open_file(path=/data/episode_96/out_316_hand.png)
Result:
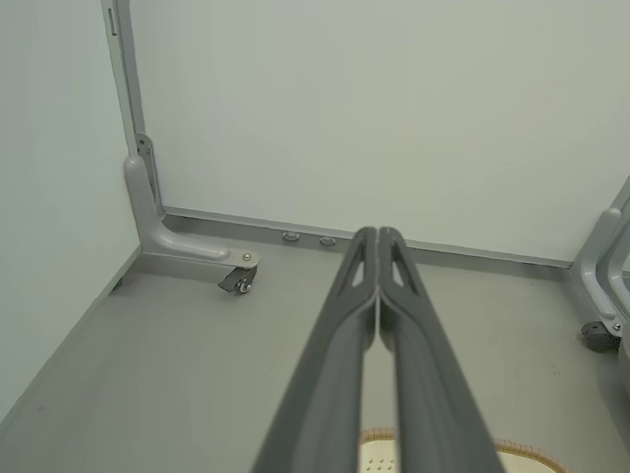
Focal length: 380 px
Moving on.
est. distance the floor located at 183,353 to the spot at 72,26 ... 0.467 m
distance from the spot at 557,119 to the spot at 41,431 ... 0.906 m
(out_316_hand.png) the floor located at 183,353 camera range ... 0.630 m
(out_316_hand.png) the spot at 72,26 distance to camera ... 0.440 m
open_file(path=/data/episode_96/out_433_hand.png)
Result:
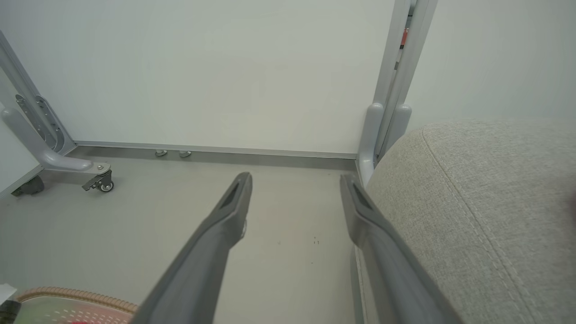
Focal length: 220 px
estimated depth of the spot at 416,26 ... 0.419 m
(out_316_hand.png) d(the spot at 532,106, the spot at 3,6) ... 0.698 m
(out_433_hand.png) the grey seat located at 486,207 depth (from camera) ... 0.157 m
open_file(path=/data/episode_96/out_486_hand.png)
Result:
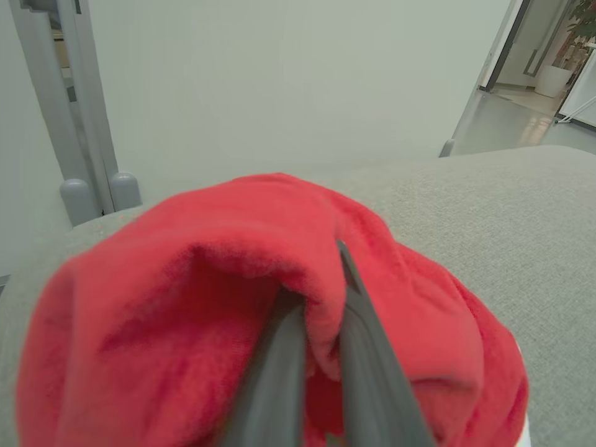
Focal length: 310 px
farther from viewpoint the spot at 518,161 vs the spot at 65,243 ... The spot at 518,161
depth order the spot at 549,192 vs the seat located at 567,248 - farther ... The spot at 549,192
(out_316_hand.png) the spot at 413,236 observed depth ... 0.781 m
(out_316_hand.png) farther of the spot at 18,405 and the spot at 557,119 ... The spot at 557,119
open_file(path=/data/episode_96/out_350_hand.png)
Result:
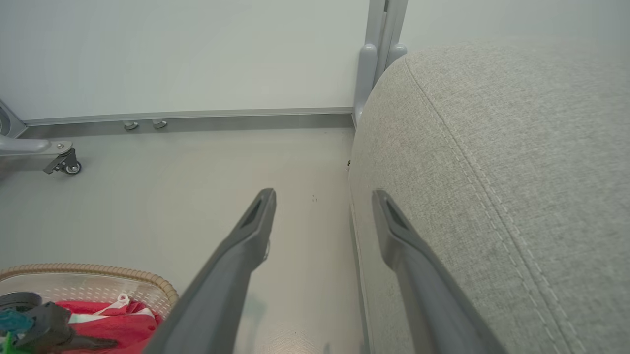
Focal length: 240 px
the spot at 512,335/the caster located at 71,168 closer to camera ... The spot at 512,335
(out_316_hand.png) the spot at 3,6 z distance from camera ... 0.353 m
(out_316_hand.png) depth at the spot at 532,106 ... 0.592 m
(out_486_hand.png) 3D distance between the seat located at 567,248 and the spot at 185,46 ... 0.512 m
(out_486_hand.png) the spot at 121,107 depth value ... 0.436 m
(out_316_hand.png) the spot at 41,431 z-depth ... 0.528 m
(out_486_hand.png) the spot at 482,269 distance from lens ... 0.216 m
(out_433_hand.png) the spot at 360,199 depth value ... 0.093 m
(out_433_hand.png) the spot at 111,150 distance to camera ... 0.760 m
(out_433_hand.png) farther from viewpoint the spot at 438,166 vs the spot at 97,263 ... The spot at 97,263
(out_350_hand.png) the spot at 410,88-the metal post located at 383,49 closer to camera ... The spot at 410,88
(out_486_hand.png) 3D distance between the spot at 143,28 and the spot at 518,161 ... 0.553 m
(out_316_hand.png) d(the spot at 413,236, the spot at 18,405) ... 0.661 m
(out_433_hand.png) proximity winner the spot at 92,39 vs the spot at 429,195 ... The spot at 429,195
